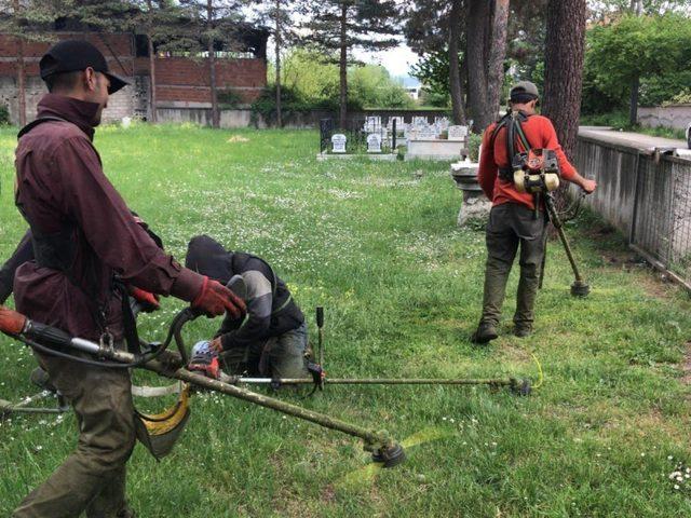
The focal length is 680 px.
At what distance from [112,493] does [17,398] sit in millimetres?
1832

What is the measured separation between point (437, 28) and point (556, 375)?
27.3 m

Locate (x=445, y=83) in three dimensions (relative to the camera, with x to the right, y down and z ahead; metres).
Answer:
(5.34, -9.39, 36.16)

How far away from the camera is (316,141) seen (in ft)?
97.9

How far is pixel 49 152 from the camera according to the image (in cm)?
242

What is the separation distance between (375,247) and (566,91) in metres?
3.41

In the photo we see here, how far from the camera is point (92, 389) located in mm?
2668

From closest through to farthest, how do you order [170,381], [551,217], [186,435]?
[186,435] → [170,381] → [551,217]

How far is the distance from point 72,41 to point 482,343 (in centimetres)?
390

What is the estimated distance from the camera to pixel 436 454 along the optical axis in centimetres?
372

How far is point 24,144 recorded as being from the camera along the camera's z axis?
250cm

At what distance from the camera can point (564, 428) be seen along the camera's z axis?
13.0ft

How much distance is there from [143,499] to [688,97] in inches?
1239

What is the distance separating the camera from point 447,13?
2828 centimetres

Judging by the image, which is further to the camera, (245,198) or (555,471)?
(245,198)

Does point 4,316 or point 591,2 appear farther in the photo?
point 591,2

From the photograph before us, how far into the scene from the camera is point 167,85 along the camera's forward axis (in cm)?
4538

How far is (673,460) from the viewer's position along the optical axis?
3576 mm

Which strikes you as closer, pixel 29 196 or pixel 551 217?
pixel 29 196

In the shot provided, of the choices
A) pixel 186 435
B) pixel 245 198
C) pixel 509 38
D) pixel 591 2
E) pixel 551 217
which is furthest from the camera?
pixel 591 2

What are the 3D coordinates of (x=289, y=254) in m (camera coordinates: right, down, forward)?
(-0.71, -0.06, 8.60)

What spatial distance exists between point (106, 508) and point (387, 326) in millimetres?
3291

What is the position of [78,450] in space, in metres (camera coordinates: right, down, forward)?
(-1.06, 0.76, 2.68)
